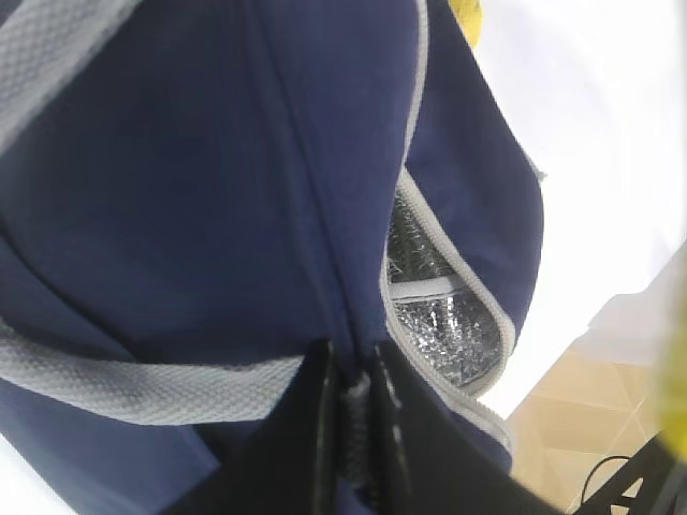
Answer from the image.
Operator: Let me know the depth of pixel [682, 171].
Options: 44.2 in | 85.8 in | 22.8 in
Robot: 22.8 in
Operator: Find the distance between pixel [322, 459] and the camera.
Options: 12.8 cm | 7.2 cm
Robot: 7.2 cm
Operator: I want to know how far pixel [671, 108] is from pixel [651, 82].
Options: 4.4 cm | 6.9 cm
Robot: 4.4 cm
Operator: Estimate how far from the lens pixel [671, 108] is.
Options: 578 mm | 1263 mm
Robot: 578 mm
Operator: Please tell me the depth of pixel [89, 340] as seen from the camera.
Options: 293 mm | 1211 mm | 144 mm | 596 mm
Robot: 144 mm
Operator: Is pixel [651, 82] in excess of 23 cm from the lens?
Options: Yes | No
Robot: Yes
